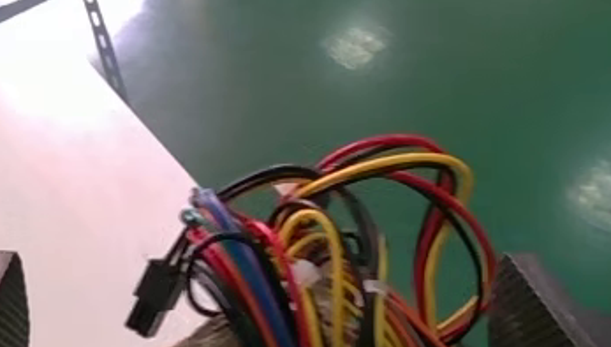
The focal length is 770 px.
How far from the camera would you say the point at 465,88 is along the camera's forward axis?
171.7 centimetres

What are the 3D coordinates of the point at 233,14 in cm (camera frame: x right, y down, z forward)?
(-19.5, -41.1, 203.1)

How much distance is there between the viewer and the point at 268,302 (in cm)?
17.1

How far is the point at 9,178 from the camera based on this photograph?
63.9 centimetres

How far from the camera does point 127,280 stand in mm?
554

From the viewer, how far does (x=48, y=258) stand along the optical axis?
57.2 centimetres

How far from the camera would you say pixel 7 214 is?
0.609 meters

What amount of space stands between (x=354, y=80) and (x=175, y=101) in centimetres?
41.5

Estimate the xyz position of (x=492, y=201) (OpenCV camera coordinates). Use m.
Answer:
(0.339, 0.055, 1.473)

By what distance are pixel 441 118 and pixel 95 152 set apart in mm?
1098

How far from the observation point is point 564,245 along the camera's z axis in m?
1.389

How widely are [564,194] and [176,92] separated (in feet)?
2.895

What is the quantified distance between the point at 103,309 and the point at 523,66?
4.610 ft

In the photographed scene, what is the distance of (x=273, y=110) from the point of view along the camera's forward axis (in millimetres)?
1729

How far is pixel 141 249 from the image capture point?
22.70 inches

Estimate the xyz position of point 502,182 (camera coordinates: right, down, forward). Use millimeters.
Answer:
(366, 20, 1510)
